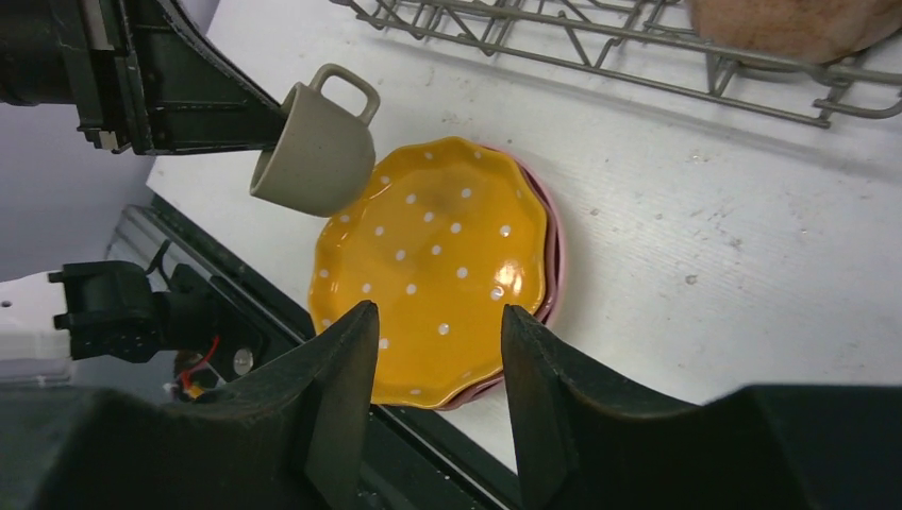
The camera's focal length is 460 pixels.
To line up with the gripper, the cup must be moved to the right in this image.
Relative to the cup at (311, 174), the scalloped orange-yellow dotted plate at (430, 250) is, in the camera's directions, 2 inches to the right, 2 inches down and 4 inches forward.
